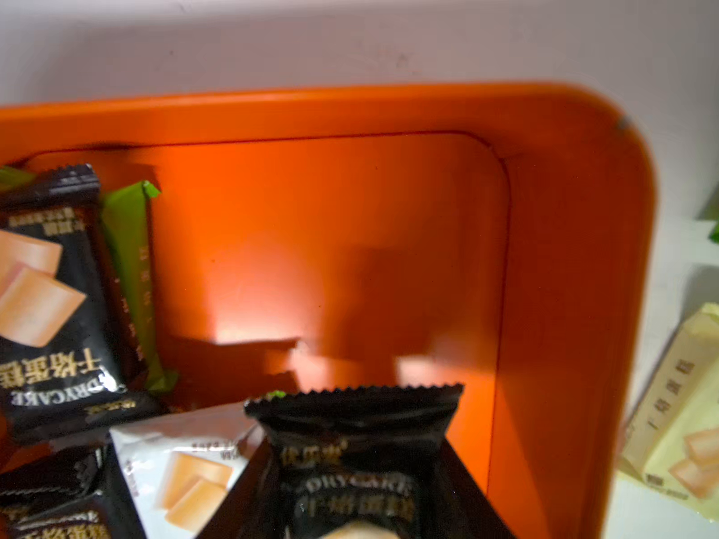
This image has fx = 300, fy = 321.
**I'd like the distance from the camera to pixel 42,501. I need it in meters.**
Roughly 0.093 m

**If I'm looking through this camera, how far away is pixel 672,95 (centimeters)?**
Roughly 10.1 cm

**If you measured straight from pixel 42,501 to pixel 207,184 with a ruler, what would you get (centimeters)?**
Roughly 10.8 cm

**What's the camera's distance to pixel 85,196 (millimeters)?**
Roughly 79 mm

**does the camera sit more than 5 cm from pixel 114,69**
Yes

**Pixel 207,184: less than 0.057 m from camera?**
No

